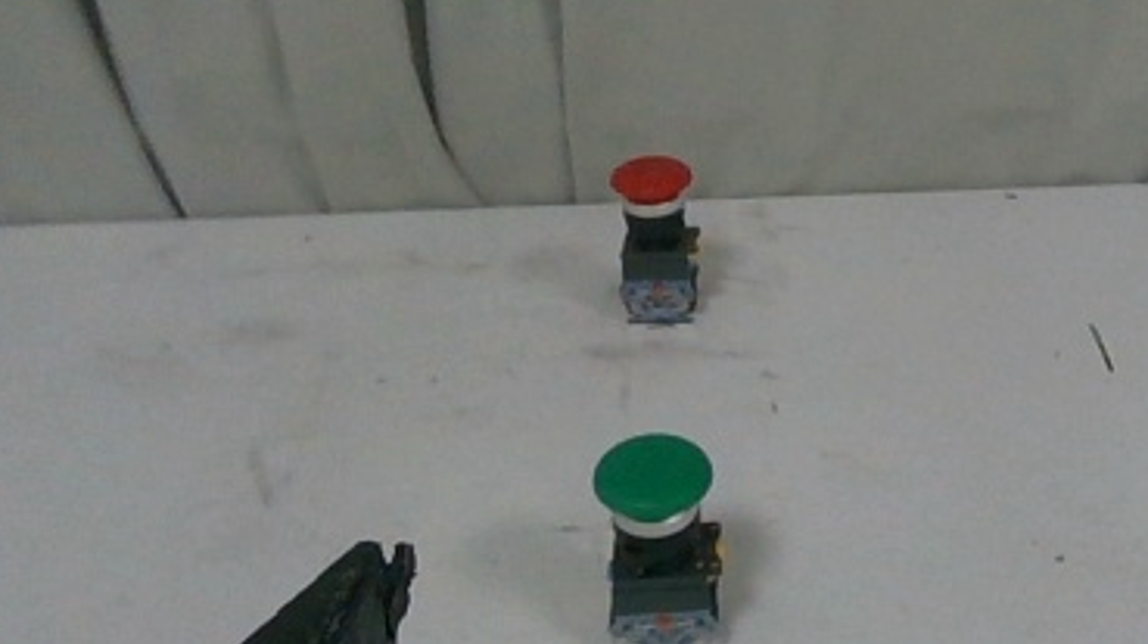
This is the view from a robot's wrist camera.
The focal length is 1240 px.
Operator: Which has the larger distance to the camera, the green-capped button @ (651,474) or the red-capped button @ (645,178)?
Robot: It's the red-capped button.
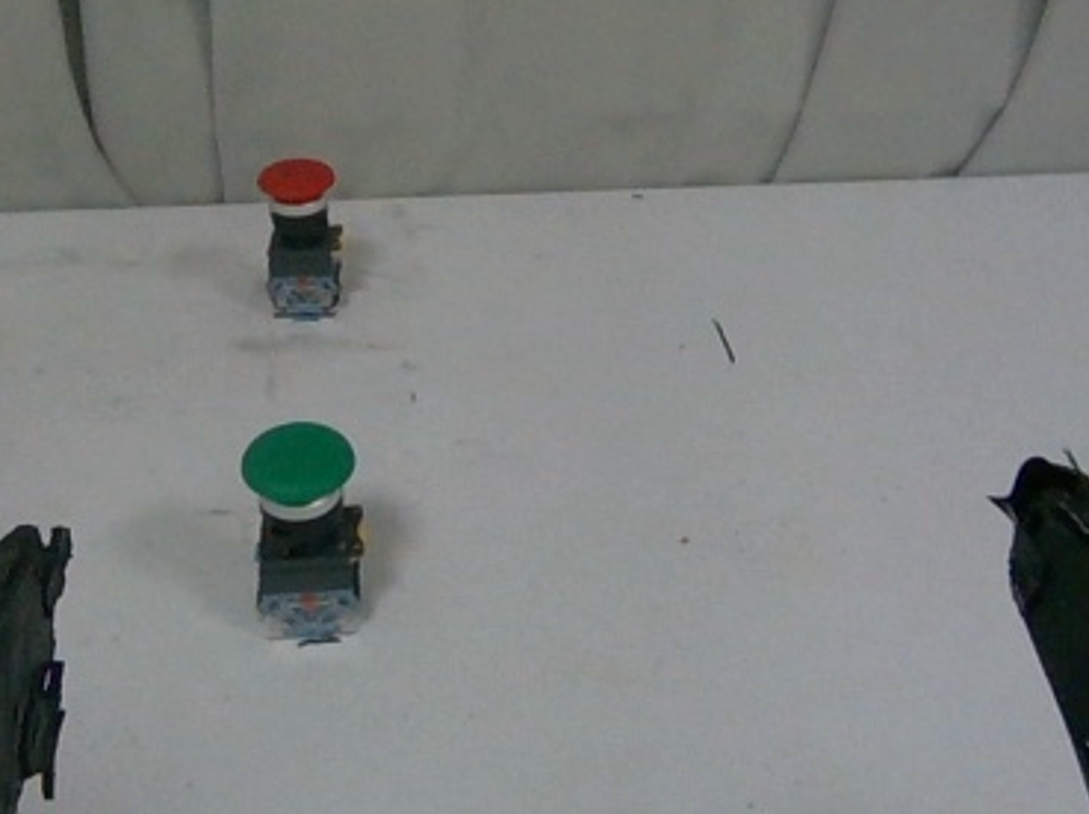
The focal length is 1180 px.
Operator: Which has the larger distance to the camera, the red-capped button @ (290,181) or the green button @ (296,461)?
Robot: It's the red-capped button.
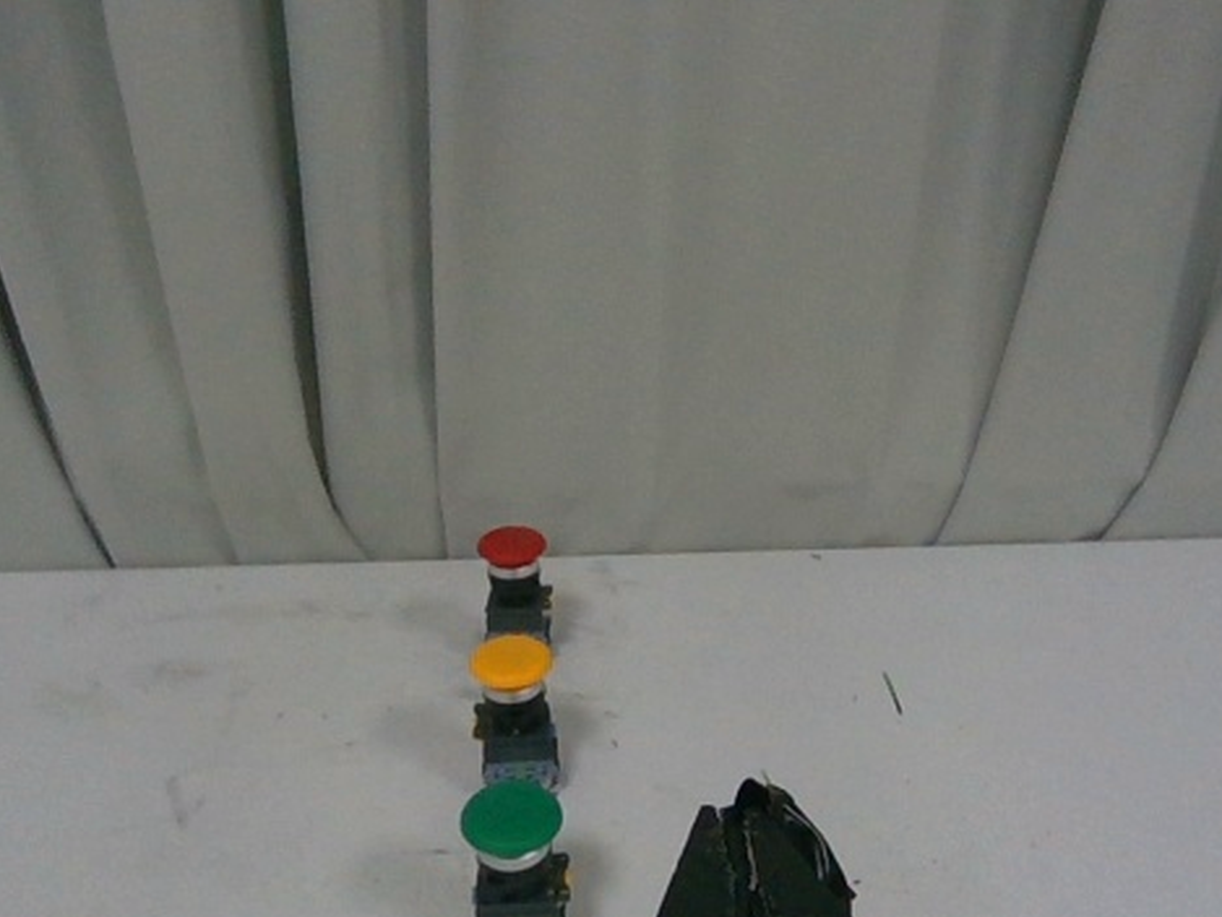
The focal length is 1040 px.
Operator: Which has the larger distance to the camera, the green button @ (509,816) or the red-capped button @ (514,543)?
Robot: It's the red-capped button.
